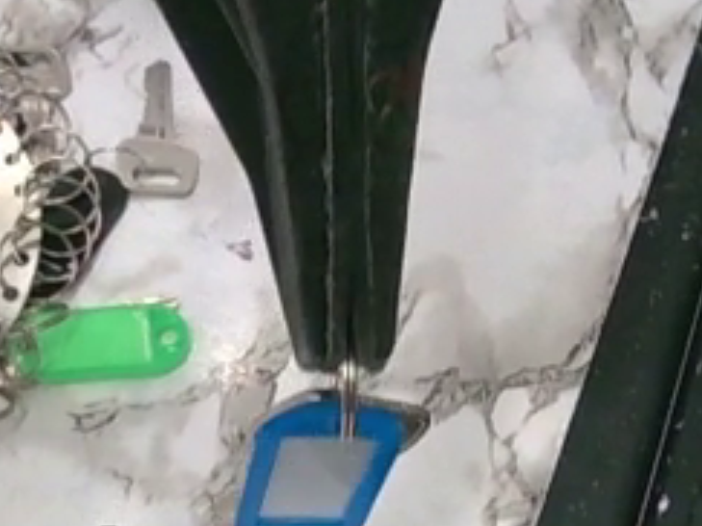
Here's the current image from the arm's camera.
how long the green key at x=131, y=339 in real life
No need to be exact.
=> 5 cm
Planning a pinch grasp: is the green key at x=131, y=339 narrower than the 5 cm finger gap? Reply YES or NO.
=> YES
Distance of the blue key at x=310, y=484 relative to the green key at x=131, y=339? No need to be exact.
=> 16 cm
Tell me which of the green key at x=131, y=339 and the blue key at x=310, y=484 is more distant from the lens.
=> The green key
